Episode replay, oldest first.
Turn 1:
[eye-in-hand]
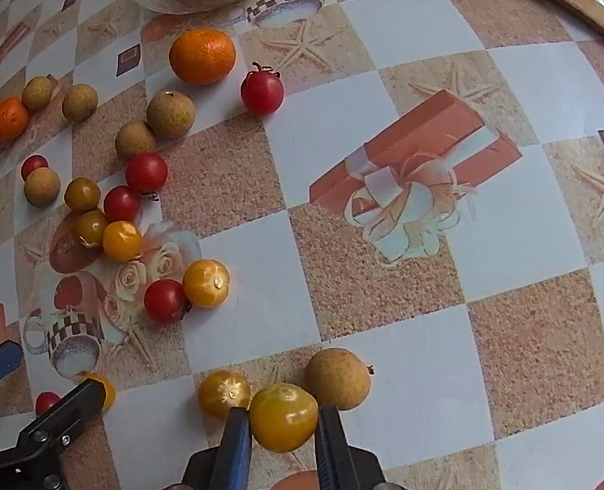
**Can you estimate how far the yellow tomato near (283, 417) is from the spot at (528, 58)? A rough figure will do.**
roughly 22 centimeters

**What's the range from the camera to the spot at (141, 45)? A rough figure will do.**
About 24 centimeters.

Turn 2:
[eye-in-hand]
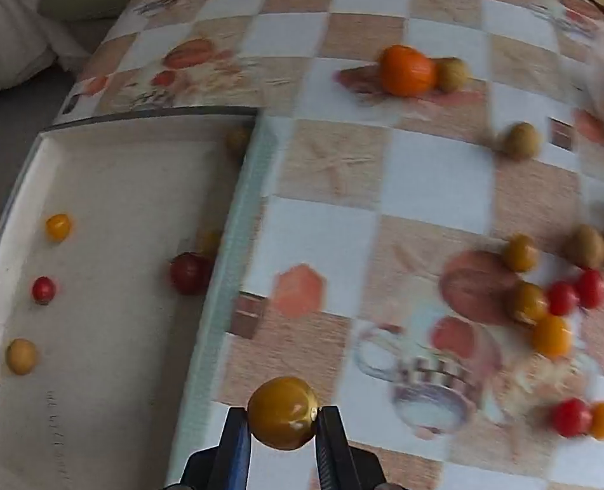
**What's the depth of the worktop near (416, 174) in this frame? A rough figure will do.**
That's 23 centimeters.

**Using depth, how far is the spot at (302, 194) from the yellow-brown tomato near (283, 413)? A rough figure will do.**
Somewhere around 16 centimeters.

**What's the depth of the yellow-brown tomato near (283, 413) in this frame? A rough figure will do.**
Somewhere near 10 centimeters.

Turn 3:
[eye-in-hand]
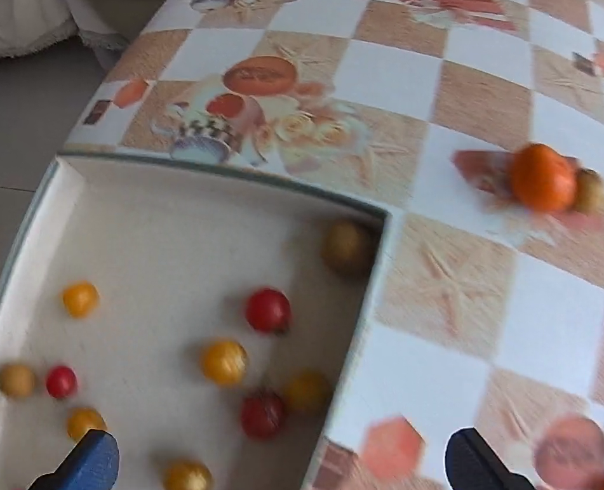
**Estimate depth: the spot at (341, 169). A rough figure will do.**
It's about 22 centimeters away.

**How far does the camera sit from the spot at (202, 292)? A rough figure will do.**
Looks like 20 centimeters.

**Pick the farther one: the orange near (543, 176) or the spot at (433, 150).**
The spot at (433, 150) is more distant.

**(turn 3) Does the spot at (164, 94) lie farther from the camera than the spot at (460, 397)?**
yes

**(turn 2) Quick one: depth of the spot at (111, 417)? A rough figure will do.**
Estimated at 20 centimeters.

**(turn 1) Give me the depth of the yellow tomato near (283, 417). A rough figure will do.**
Around 10 centimeters.

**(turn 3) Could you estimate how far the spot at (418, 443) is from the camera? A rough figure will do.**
The spot at (418, 443) sits about 16 centimeters away.

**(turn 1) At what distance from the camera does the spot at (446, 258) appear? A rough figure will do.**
That's 16 centimeters.

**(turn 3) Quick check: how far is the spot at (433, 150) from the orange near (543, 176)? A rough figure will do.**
Best guess: 7 centimeters.

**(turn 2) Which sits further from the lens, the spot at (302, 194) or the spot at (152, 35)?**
I think the spot at (152, 35).

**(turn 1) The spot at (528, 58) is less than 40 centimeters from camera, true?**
yes

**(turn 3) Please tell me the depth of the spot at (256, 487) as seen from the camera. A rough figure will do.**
Somewhere near 16 centimeters.

